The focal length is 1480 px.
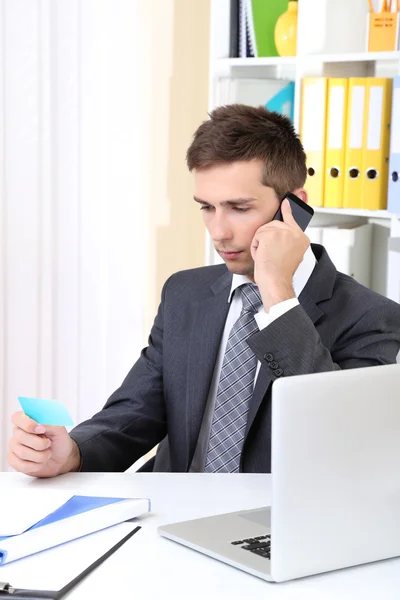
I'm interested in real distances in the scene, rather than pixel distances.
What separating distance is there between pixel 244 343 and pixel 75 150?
2.49 m

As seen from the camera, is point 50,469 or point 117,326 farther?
point 117,326

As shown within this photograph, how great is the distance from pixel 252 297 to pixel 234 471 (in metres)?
0.40

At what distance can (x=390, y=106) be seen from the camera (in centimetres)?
432

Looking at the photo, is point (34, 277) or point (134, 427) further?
point (34, 277)

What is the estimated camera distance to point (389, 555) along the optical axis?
1.97m

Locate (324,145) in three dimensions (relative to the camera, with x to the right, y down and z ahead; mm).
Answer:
(382, -474, 4526)

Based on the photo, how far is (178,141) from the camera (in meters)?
5.83

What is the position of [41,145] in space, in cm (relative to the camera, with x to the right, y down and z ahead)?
(-56, -54, 520)

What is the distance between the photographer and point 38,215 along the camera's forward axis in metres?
5.24

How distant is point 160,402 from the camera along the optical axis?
3181 mm

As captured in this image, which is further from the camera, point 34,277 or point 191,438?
point 34,277

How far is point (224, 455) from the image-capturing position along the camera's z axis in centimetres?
291

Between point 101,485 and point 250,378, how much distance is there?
21.1 inches

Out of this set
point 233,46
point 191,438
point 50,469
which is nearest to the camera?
point 50,469

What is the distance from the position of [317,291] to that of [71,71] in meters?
2.50

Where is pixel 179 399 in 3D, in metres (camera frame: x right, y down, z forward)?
(-0.04, 0.21, 3.11)

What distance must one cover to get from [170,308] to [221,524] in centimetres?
113

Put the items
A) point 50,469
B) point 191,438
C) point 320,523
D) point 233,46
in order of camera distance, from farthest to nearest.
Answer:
point 233,46 > point 191,438 > point 50,469 > point 320,523

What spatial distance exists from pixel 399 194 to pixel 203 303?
4.15ft

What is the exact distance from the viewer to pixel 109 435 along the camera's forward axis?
9.68 ft

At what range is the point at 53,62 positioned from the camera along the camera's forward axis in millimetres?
5178

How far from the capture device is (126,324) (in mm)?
5645
